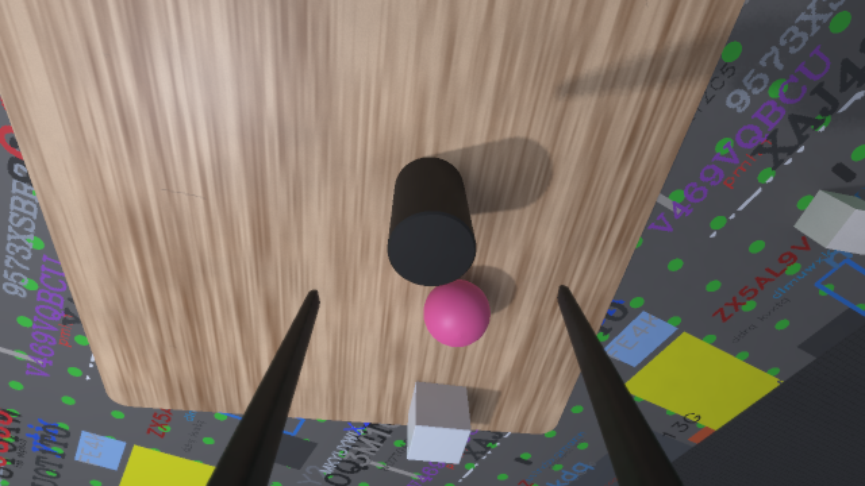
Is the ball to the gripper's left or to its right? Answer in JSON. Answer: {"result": "right"}
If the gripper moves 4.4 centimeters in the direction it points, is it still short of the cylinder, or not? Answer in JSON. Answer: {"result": true}
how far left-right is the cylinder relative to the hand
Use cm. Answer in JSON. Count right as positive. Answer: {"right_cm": -0.2}
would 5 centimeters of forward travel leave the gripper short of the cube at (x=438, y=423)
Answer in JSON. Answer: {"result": true}
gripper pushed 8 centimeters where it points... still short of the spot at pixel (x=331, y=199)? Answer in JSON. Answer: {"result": true}
